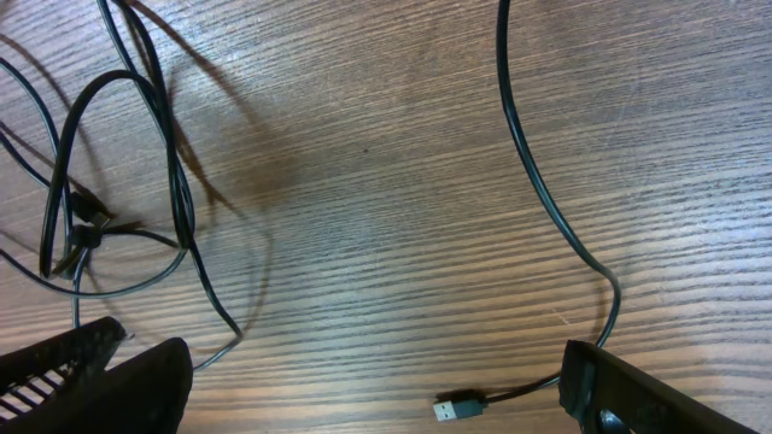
Measured against the claw, the silver-tipped plug at pixel (455, 411) lies right.
To bring the jaws onto the silver-tipped plug at pixel (455, 411) vertically in the wrist view, the gripper should travel 14.7 cm down.
The approach-axis offset between the TCP and the silver-tipped plug at pixel (455, 411) is 10.4 cm.
